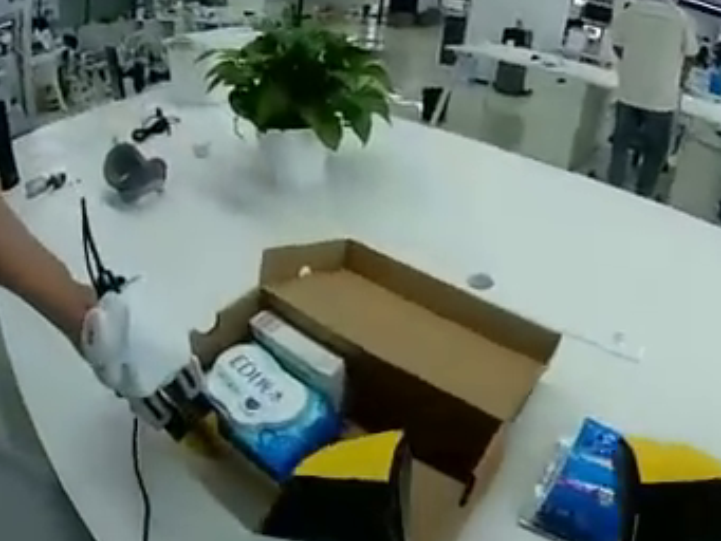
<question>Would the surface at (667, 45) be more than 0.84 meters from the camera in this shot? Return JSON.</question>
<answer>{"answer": true}</answer>
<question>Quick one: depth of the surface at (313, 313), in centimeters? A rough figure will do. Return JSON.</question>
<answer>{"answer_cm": 45}</answer>
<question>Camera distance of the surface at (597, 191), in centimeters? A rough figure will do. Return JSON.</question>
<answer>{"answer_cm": 93}</answer>
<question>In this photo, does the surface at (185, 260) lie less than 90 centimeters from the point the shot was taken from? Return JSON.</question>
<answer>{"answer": true}</answer>
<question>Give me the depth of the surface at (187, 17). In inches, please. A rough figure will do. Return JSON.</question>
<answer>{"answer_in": 202}</answer>
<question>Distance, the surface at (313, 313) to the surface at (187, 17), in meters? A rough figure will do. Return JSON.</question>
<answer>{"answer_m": 6.29}</answer>
